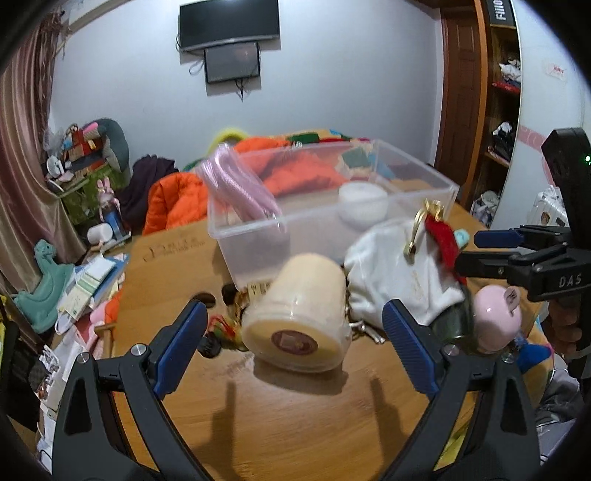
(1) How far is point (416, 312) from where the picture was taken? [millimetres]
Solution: roughly 154 millimeters
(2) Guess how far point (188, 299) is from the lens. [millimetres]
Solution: roughly 193 millimeters
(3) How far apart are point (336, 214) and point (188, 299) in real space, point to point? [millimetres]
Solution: roughly 155 millimeters
